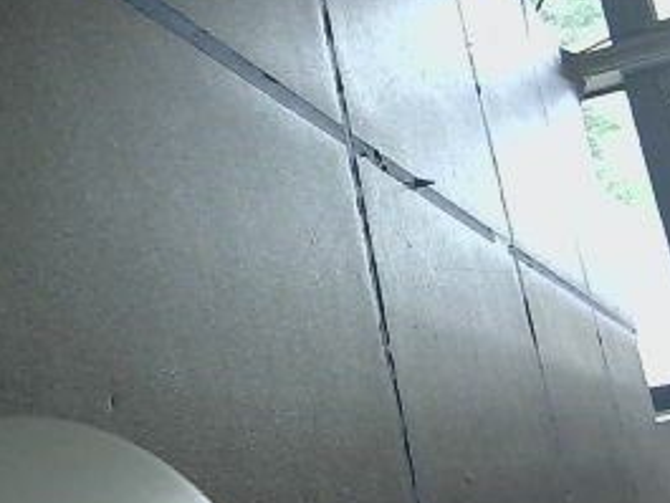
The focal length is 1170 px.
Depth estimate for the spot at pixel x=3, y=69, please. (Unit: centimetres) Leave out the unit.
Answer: 29.7
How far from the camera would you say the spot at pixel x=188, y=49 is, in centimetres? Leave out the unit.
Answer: 41.3
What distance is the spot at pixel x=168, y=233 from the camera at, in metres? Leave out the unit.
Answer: 0.368
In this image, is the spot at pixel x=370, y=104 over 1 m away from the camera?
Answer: no
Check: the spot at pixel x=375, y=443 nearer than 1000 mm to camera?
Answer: yes
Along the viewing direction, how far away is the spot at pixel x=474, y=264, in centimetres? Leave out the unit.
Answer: 77.7
